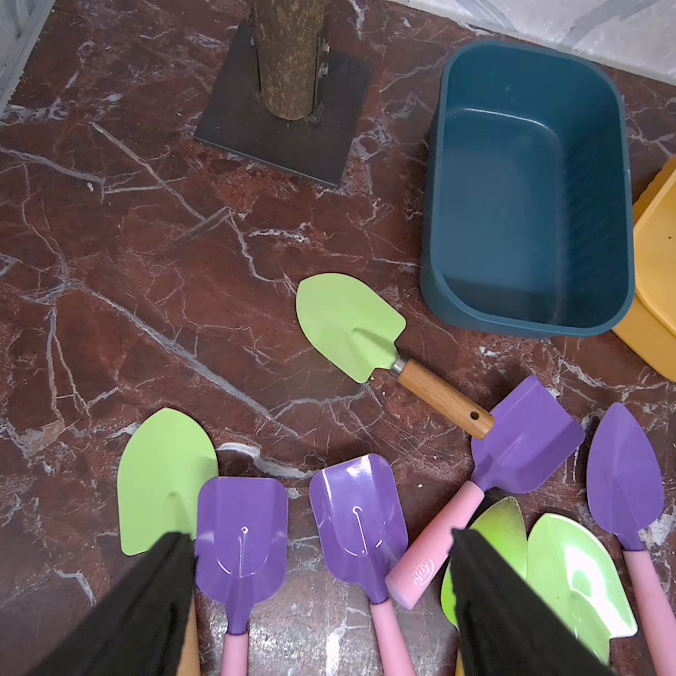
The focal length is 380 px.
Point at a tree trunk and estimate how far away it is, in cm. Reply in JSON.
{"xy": [282, 24], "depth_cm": 28.3}
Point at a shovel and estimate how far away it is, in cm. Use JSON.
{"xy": [353, 325], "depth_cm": 33.7}
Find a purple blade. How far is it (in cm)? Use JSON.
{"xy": [623, 466], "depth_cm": 32.9}
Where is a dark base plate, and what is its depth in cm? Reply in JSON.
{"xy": [305, 146], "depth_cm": 36.9}
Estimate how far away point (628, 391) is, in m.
0.35
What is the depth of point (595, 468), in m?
0.32
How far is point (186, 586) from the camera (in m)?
0.09
